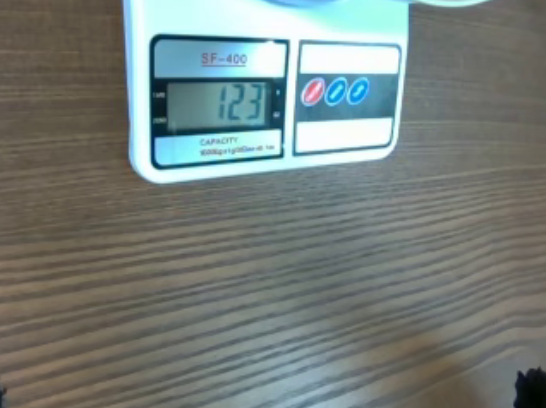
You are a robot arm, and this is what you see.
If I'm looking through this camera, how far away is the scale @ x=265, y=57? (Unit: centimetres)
around 25.1 centimetres

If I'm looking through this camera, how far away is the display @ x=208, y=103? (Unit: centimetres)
around 24.1 centimetres

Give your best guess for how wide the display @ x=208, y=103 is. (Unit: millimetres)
around 20 millimetres

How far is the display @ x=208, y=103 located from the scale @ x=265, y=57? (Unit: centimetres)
around 3.5 centimetres

